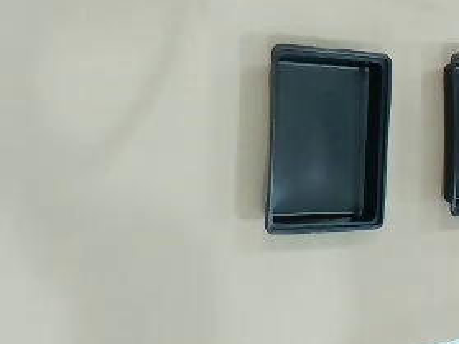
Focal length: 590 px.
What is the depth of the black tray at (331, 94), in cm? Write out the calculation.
Real size ≈ 18.9 cm
Opposite edges: (324, 231), (331, 50)
Apparent size = √((331 - 324)² + (231 - 50)²) = 181 px
Distance from the camera = focal length × real size / apparent size = 590 × 18.9 / 181 = 61.6 cm
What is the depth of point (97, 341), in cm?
58.2
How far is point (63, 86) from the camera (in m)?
0.526
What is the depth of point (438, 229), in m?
0.712
